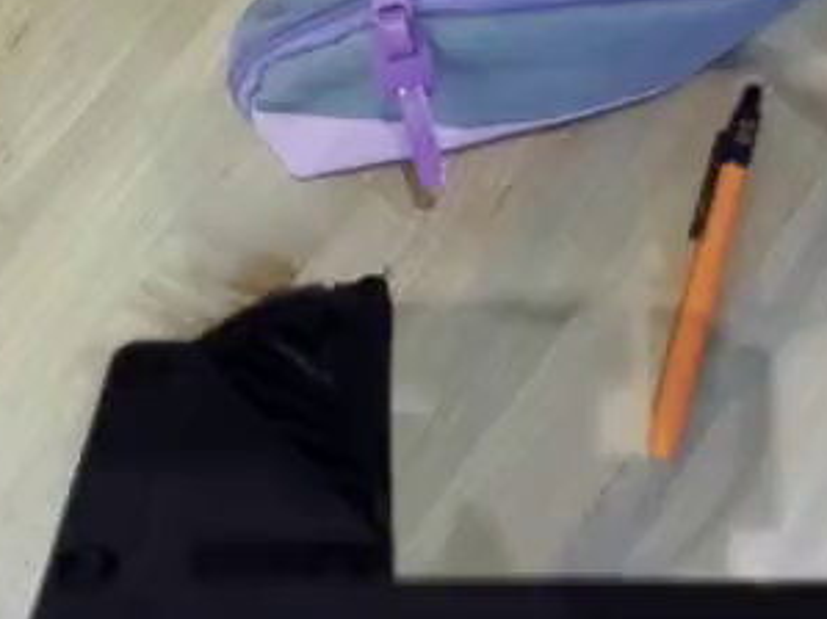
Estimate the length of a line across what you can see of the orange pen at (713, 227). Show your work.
Real span ~ 14.8 cm
Edges: (660, 460), (746, 86)
Apparent span = sqrt((746 - 660)**2 + (460 - 86)**2) = 384 px
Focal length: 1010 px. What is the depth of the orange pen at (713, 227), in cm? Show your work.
Distance = focal length * real span / apparent span = 1010 * 14.8 / 384 = 38.9 cm
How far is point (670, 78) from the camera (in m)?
0.349
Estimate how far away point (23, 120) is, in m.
0.391
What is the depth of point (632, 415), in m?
0.375
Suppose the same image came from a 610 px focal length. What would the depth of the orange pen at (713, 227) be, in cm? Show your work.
Distance = focal length * real span / apparent span = 610 * 14.8 / 384 = 23.5 cm
